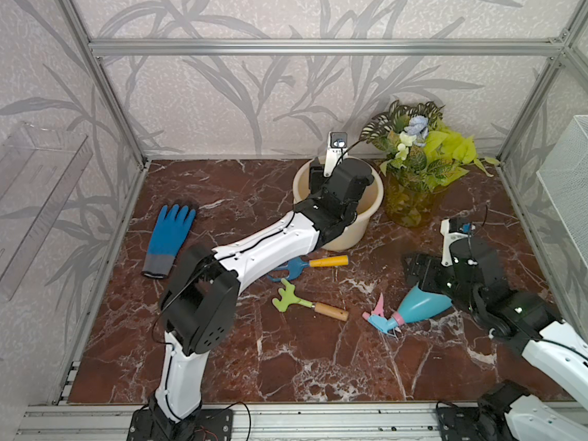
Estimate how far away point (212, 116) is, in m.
1.158
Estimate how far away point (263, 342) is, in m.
0.861
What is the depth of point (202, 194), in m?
1.145
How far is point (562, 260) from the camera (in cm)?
100.8
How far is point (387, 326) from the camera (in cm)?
87.1
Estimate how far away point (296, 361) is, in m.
0.835
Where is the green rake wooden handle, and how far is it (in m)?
(288, 296), 0.929 m
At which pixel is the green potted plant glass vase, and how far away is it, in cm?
(423, 156), 93.8 cm
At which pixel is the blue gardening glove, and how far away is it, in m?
(170, 230), 1.045 m
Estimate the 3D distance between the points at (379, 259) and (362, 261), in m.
0.044
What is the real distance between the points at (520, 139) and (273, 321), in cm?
91.2
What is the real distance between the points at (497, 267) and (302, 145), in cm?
78.2
